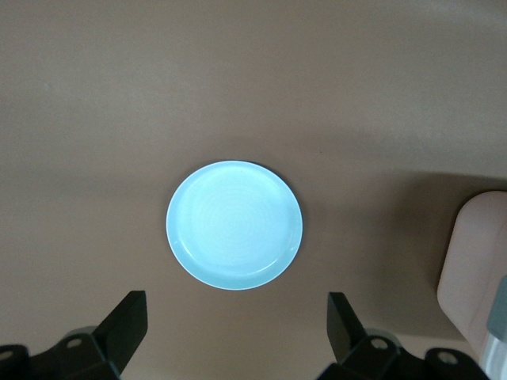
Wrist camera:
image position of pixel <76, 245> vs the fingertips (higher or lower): higher
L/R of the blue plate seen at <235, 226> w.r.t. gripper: left
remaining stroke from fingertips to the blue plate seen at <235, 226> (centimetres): 27.2
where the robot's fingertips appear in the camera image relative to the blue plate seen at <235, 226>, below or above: below
